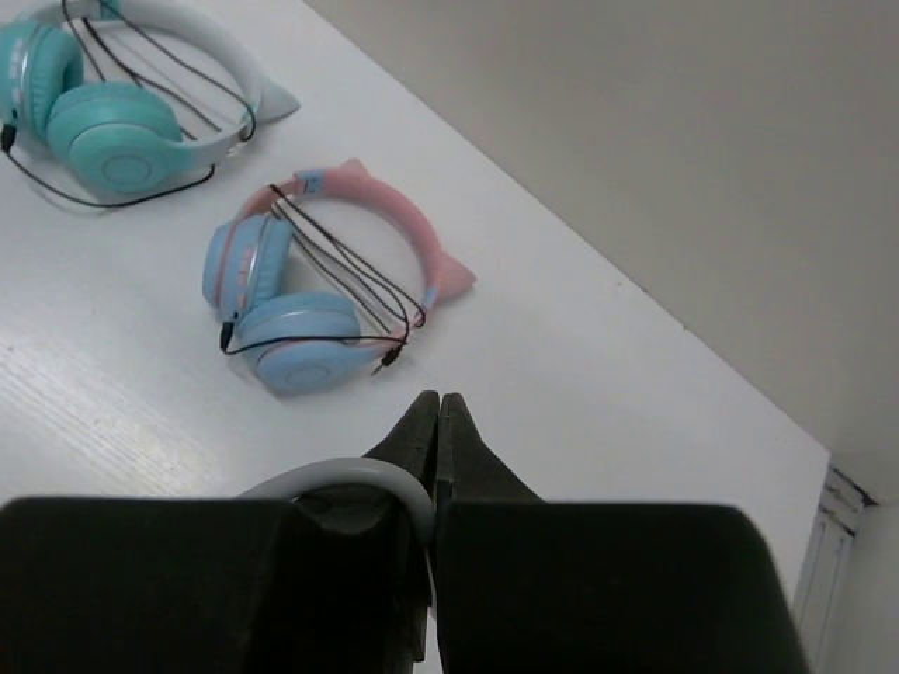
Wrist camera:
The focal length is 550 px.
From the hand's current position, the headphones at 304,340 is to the left.
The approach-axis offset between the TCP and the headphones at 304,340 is 16.6 cm.
